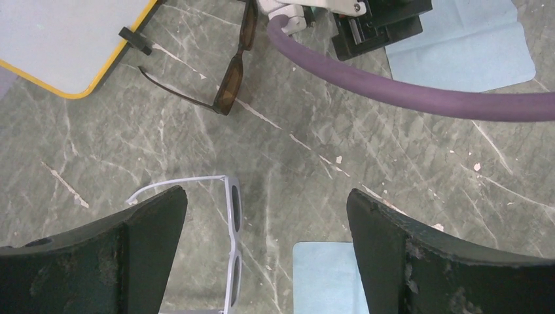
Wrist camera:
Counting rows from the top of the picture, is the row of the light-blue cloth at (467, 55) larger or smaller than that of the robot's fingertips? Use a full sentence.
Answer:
The row number is smaller for the light-blue cloth at (467, 55).
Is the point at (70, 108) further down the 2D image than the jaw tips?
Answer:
No.
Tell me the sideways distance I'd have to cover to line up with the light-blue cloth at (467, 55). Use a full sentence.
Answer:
The sideways correction needed to align the end effector with the light-blue cloth at (467, 55) is 8.4in to the right.
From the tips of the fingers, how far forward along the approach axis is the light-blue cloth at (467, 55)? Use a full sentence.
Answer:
Counting only the direction the gripper points, the light-blue cloth at (467, 55) is ahead of the jaw tips by 8.0in.
